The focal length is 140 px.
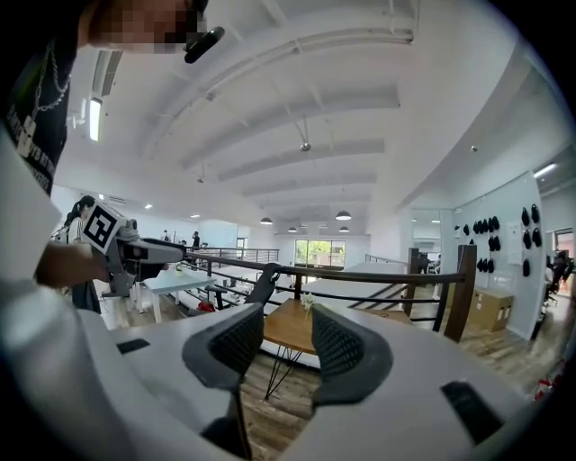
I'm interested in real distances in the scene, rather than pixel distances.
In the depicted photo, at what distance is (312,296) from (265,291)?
386 millimetres

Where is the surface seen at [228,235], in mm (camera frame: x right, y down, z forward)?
(-2511, -73, 5495)

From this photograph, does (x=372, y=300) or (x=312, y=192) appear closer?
(x=372, y=300)

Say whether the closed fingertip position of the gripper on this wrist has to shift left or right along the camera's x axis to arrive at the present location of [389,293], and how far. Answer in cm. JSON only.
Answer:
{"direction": "right", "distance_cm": 183.9}

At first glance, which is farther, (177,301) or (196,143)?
(196,143)

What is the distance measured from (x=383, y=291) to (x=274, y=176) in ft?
15.190

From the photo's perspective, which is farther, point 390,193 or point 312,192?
point 312,192

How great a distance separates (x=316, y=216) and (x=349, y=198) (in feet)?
6.077

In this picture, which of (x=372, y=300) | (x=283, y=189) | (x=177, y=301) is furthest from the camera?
(x=283, y=189)

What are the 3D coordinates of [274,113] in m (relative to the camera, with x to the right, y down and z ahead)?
(-0.259, -2.365, 2.084)

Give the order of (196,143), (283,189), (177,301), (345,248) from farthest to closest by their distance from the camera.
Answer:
(345,248)
(283,189)
(196,143)
(177,301)

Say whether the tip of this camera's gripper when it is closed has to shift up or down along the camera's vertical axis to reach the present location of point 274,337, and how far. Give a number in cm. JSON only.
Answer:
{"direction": "down", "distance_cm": 48.2}

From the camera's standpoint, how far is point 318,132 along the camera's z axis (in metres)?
2.584

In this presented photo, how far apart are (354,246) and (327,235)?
145.5 cm

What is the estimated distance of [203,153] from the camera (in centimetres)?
308.6

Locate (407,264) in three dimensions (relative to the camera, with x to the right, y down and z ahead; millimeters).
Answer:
(2248, 508, 2053)

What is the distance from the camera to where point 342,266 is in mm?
6246

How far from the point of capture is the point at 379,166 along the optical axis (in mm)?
3310

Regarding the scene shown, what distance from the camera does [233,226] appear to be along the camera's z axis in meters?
5.608

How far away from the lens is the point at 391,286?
79.73 inches

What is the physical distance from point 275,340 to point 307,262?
6177 millimetres

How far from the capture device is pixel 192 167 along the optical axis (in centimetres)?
346.5

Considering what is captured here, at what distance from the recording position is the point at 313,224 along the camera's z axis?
21.579 feet

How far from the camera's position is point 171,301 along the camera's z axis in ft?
6.633

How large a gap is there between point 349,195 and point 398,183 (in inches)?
129.92

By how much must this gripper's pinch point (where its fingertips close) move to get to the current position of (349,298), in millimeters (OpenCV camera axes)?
(561, 494, 990)

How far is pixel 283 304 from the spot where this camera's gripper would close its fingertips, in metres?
1.102
